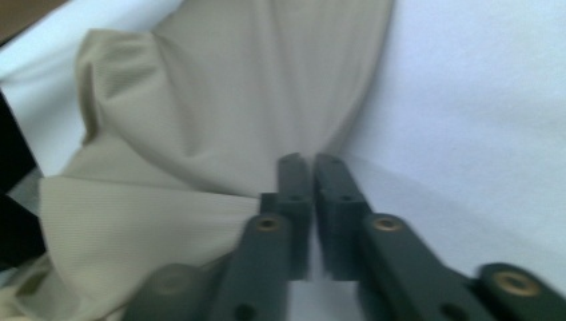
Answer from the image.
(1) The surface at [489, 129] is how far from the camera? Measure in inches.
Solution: Roughly 4.6 inches
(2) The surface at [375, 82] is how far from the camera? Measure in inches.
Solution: Roughly 5.8 inches
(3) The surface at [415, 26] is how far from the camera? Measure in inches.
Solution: Roughly 6.4 inches
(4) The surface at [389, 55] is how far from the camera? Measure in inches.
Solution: Roughly 6.1 inches
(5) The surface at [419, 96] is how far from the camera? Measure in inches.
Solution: Roughly 5.4 inches
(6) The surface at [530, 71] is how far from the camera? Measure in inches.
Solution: Roughly 4.9 inches
